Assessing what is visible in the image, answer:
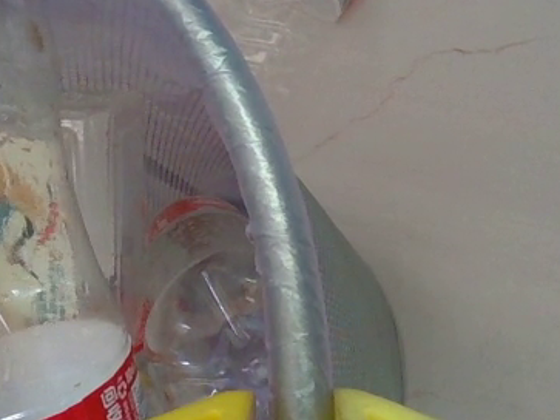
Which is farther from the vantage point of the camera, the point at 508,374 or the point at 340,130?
the point at 340,130

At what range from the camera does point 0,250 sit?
16.4cm

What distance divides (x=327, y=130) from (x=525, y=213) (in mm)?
132

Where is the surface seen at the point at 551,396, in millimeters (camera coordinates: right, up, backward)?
(145, -99, -322)

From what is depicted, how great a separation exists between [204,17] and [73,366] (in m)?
0.105

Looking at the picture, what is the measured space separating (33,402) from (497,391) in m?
0.258

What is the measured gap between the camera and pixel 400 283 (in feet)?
1.182

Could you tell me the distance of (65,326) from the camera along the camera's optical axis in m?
0.166

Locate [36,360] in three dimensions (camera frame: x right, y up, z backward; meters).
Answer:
(-0.064, -0.039, -0.158)

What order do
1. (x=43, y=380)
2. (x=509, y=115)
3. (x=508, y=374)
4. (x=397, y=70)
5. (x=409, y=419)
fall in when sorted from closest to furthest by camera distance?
(x=409, y=419), (x=43, y=380), (x=508, y=374), (x=509, y=115), (x=397, y=70)

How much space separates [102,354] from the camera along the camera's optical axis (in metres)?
0.168

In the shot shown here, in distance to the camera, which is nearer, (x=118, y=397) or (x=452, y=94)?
(x=118, y=397)

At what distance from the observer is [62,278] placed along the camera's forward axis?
0.172 m

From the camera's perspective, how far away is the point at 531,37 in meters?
0.369

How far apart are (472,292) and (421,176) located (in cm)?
7.6

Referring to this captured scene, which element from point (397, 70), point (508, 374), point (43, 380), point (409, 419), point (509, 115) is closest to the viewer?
point (409, 419)

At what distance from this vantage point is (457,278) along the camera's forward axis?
0.351m

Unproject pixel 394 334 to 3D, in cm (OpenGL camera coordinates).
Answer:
(6.6, -7.2, -35.2)

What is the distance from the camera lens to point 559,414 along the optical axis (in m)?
0.319

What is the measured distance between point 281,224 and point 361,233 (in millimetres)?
292

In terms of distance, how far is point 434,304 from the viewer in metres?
0.352

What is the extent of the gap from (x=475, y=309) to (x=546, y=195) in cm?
7.7

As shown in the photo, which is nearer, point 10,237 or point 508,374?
point 10,237
